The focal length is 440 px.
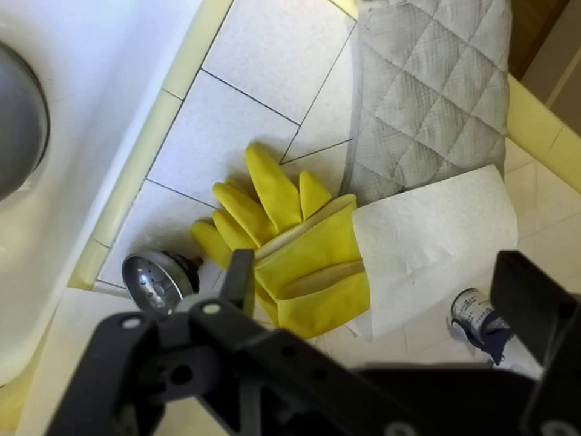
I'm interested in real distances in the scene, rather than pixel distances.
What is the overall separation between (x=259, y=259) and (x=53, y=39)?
0.33 m

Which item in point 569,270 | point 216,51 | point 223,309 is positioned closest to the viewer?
point 223,309

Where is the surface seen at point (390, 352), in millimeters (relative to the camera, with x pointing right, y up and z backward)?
(131, -177, -585)

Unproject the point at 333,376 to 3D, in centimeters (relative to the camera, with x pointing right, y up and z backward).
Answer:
(0.8, -3.0, -8.3)

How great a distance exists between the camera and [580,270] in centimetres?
66.6

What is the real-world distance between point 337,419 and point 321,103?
385 mm

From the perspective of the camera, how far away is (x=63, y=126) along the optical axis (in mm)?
507

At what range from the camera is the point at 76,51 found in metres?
0.48

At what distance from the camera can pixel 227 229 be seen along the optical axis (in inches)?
16.19

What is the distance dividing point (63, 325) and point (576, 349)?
43.6 centimetres

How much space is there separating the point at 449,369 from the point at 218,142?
1.126ft

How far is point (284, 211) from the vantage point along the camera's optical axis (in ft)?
1.36

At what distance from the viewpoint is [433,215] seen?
456 mm

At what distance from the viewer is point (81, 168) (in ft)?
1.58

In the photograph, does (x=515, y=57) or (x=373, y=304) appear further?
(x=515, y=57)

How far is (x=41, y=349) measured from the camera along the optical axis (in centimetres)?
43.7

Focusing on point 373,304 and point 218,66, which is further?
point 373,304

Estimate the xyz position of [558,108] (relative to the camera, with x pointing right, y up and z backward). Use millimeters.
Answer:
(774, 316, -1285)

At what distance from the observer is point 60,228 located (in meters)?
0.47

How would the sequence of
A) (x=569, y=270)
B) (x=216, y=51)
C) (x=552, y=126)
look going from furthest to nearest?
(x=569, y=270), (x=552, y=126), (x=216, y=51)

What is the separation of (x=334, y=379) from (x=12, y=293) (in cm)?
52.3

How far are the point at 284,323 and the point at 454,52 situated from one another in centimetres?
30.5

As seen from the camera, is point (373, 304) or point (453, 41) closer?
point (453, 41)
